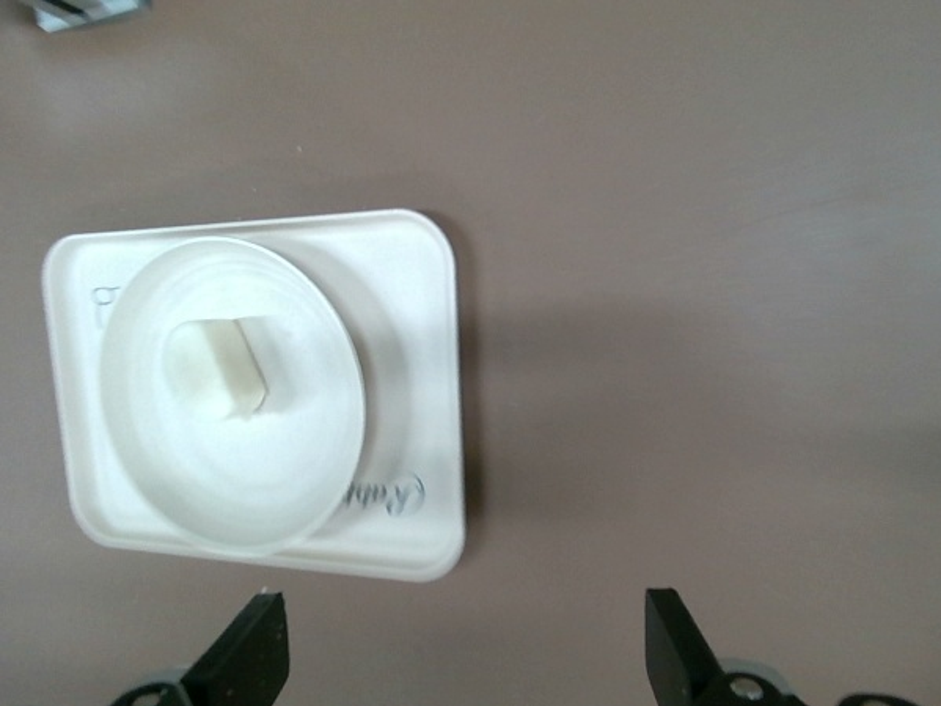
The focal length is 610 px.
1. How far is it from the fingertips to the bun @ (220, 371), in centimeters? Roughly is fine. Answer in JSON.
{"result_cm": 28}
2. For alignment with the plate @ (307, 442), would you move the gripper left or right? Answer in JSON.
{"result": "left"}
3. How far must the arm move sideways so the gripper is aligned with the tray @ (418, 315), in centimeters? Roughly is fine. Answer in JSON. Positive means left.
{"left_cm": 4}
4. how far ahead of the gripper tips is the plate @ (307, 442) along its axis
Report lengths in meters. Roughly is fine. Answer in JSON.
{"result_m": 0.23}
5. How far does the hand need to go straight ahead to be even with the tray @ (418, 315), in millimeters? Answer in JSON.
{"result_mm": 204}
